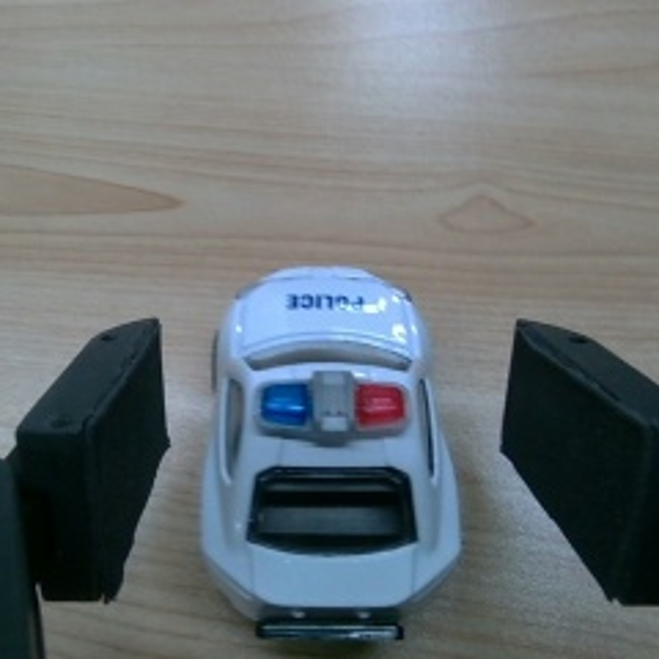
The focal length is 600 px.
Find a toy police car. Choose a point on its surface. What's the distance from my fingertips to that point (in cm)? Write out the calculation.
Where the fingertips would meet: at (331, 363), depth ≈ 11.2 cm
Toy police car: at (328, 487), depth ≈ 8.6 cm
Forward = object depth − fingertip depth = 8.6 − 11.2 = -2.6 cm
Right of the fingertips ≈ -0.3 cm
Down from the fingertips ≈ 1.6 cm
Straight-line distance = √(forward² + right² + down²) = √((-2.6)² + (-0.3)² + 1.6²) = 3.1 cm
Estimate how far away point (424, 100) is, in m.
0.159
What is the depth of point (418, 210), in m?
0.144
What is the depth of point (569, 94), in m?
0.159
